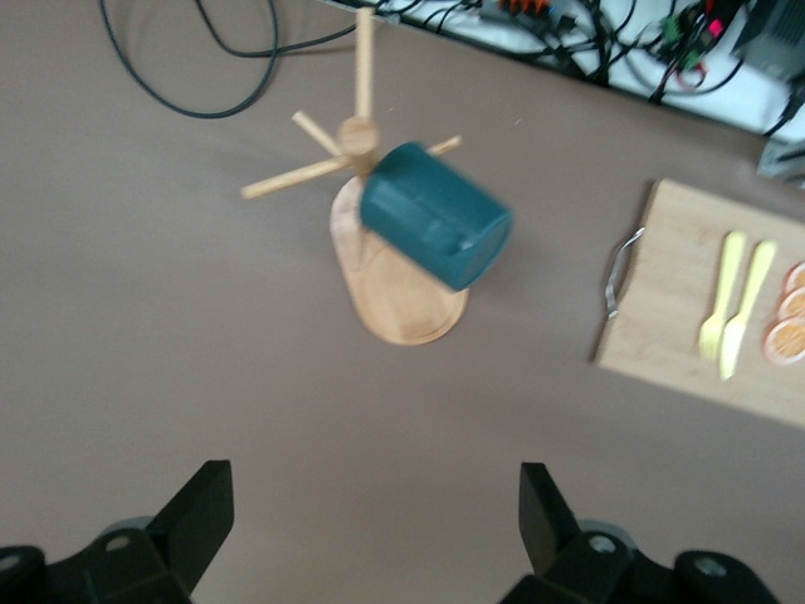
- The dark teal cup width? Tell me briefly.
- 0.070 meters wide.
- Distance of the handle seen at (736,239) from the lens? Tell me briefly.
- The handle seen at (736,239) sits about 0.588 meters away.
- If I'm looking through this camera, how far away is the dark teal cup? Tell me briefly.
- 0.336 meters.
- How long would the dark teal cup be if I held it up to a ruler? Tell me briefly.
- Around 0.113 meters long.
